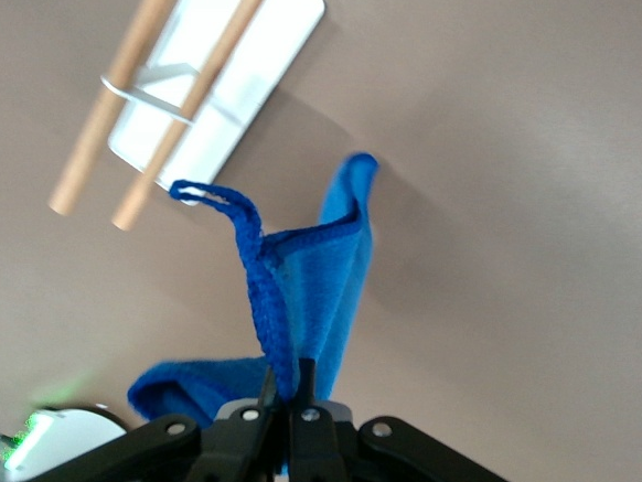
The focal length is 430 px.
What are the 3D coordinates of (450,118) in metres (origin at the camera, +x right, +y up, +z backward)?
(0.120, 0.113, -0.394)

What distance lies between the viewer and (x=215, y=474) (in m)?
0.089

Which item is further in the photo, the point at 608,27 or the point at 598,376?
the point at 598,376

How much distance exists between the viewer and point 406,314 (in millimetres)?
489

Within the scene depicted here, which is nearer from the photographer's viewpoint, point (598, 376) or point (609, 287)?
point (609, 287)

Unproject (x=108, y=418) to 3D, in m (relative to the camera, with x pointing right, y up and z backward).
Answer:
(-0.313, -0.262, -0.624)

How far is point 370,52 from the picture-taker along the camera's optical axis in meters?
0.379

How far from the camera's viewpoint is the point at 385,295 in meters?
0.482

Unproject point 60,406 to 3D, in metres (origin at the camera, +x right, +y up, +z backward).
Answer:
(-0.387, -0.245, -0.626)

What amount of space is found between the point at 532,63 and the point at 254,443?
1.270 feet

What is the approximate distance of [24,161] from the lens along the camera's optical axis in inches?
18.27

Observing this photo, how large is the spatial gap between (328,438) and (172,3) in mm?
270

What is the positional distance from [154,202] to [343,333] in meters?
0.317

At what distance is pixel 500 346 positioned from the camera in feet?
1.617

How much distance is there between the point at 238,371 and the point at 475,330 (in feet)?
1.202

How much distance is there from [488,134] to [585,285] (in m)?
0.198

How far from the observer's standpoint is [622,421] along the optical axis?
1.700 ft

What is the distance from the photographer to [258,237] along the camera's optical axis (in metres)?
0.164

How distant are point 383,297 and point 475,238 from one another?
4.67 inches

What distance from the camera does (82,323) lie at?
55.3 cm

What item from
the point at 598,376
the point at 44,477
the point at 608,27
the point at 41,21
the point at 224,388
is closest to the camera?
the point at 44,477

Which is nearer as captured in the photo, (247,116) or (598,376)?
(247,116)

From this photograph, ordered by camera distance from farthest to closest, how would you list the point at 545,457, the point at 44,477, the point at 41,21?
the point at 545,457 → the point at 41,21 → the point at 44,477
